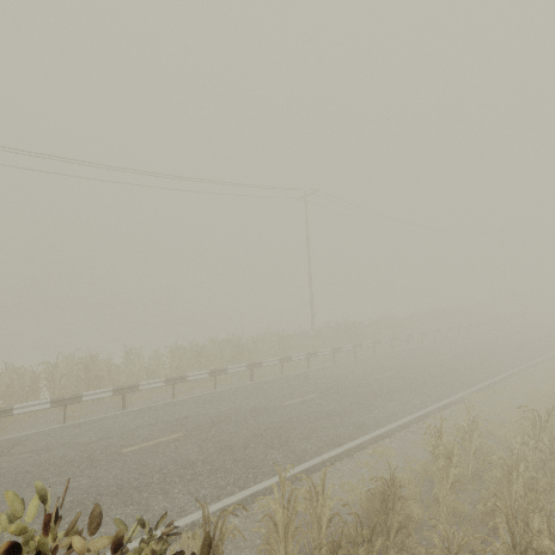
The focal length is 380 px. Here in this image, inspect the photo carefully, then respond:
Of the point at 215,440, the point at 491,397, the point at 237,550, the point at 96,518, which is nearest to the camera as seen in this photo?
the point at 96,518

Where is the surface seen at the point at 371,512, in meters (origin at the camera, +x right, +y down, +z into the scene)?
(1.77, 4.42, 7.57)

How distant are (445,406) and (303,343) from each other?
12333 millimetres

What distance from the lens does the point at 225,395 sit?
1584 centimetres

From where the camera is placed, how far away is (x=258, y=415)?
43.5 ft

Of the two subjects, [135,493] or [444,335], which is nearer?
[135,493]

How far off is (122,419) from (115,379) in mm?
4806

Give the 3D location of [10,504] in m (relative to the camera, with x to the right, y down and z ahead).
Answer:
(-1.45, 1.23, 2.16)

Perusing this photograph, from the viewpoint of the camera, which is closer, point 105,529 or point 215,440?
point 105,529

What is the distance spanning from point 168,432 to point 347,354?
51.6 ft

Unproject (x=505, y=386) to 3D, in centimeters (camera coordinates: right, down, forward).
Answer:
(1023, 489, 1763)

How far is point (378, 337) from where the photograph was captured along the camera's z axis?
93.7 feet

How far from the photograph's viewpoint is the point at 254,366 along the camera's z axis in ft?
60.4

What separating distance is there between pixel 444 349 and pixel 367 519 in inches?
771

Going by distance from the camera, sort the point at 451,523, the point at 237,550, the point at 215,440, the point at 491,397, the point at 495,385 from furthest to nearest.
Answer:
the point at 495,385 → the point at 491,397 → the point at 215,440 → the point at 451,523 → the point at 237,550

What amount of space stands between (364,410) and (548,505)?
575 centimetres

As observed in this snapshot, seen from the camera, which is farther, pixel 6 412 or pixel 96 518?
pixel 6 412

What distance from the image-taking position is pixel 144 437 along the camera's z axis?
11.5 m

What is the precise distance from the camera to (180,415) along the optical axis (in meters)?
13.4
